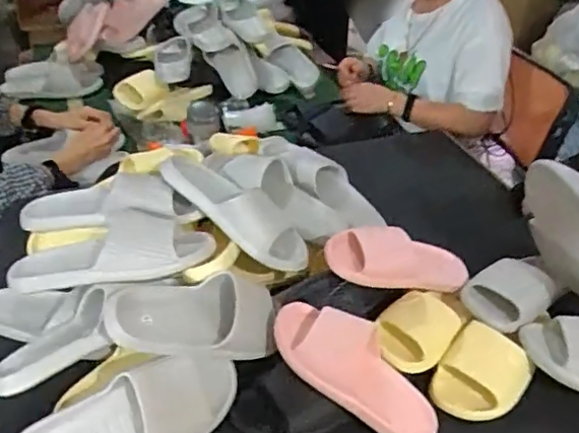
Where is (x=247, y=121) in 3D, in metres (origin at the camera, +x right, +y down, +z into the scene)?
(-0.115, -0.260, 1.606)

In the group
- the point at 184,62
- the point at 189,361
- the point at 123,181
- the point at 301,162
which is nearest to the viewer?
the point at 189,361

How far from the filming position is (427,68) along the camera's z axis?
4.996 ft

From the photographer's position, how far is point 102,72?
1.727 m

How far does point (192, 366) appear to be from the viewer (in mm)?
732

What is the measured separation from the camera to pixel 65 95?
1684 millimetres

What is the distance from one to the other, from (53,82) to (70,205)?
0.963 metres

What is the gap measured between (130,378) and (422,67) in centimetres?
109.2

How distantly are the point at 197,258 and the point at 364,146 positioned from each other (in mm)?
594

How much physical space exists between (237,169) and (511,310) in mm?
485

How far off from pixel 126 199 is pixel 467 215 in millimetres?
654

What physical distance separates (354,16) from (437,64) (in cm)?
94.0

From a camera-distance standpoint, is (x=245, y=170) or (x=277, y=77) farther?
(x=277, y=77)

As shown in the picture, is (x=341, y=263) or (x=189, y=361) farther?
(x=341, y=263)

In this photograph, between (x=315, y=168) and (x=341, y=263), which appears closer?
(x=341, y=263)

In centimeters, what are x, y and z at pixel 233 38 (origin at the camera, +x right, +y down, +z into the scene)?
(-15.7, -49.8, 164.0)

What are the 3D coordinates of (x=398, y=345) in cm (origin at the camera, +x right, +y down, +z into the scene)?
(14.8, 17.4, 79.9)

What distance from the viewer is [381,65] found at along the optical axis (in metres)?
1.652

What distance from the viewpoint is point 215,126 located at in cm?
125.1

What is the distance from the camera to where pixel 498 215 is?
44.80 inches

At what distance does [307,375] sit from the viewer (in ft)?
2.432

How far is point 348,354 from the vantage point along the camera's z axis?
2.464 ft

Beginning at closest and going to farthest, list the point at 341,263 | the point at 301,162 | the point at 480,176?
the point at 341,263
the point at 301,162
the point at 480,176
